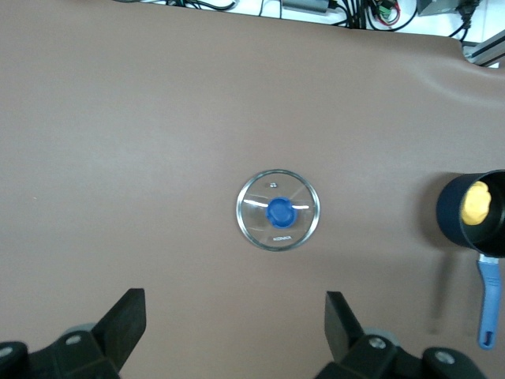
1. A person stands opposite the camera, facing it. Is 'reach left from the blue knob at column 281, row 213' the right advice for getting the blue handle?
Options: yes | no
yes
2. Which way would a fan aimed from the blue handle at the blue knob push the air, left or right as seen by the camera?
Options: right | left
left
